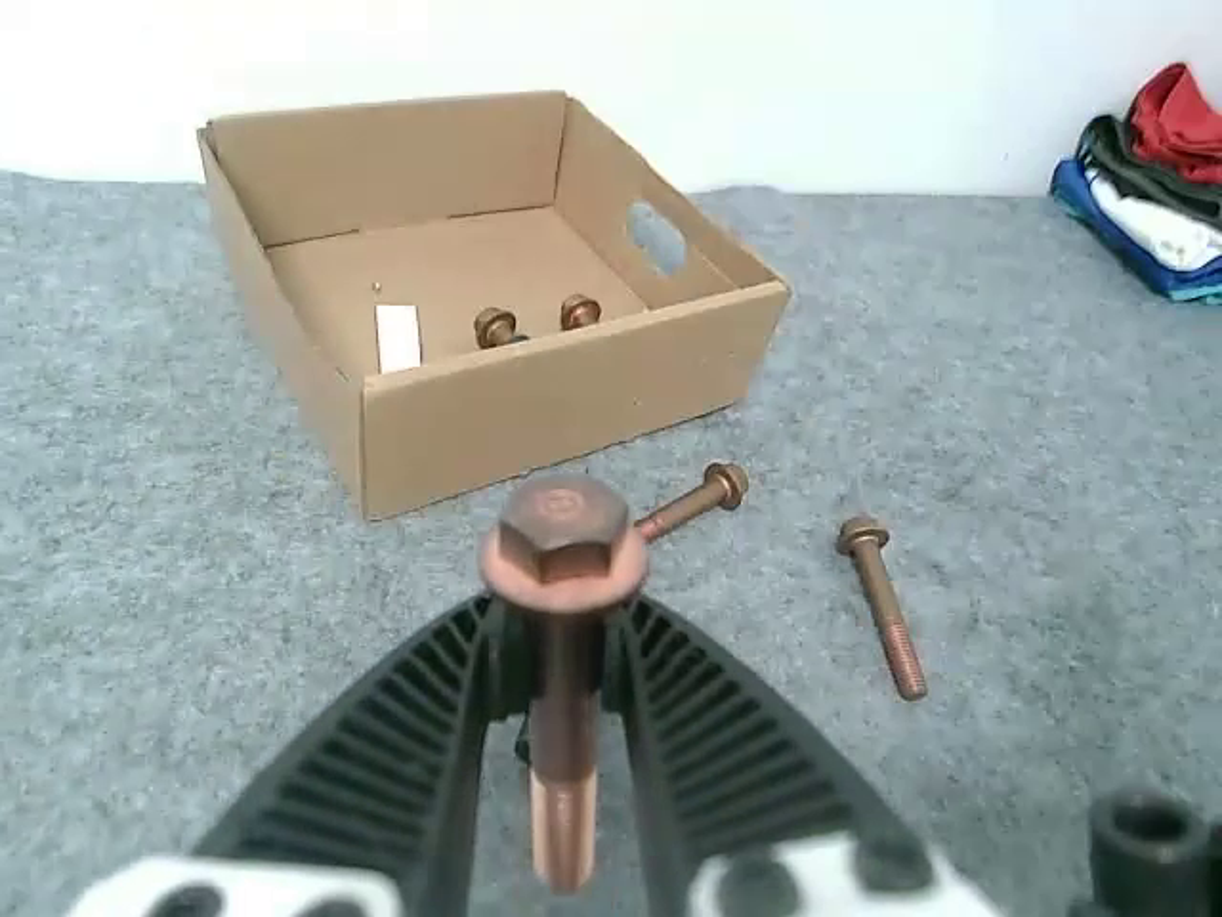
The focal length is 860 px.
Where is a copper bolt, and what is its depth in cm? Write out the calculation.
Pixel: (863, 535)
Edge pixels: (852, 517), (927, 693)
Apparent span = √((927 - 852)² + (693 - 517)²) = 191 px
Actual span ≈ 6.4 cm
Depth = focal length × actual span / apparent span = 860 × 6.4 / 191 = 28.8 cm
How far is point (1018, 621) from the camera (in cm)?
32.5
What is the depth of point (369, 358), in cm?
37.3
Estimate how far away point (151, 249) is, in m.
0.36
